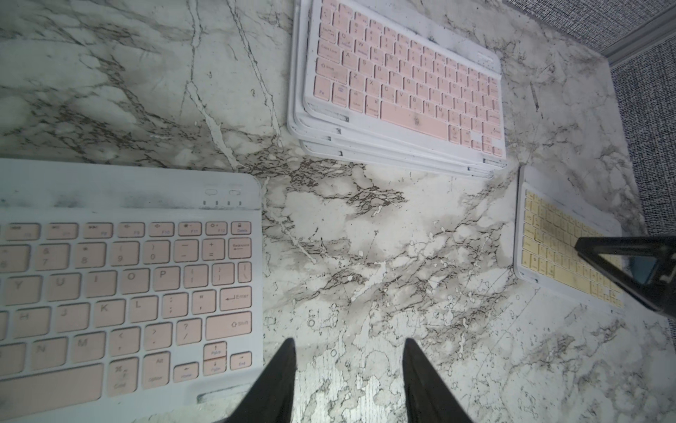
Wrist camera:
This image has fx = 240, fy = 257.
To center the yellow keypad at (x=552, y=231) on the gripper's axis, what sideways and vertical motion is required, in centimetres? Right 28.6 cm; down 7.8 cm
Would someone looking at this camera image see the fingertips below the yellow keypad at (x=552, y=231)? Yes
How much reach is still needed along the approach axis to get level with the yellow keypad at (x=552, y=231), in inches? 8.6 in
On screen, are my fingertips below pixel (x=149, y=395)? No
